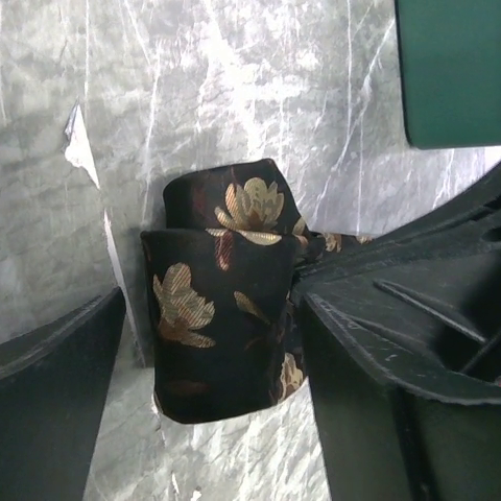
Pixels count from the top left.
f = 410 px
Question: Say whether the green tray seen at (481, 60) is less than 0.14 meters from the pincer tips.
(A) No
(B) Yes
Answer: (A) No

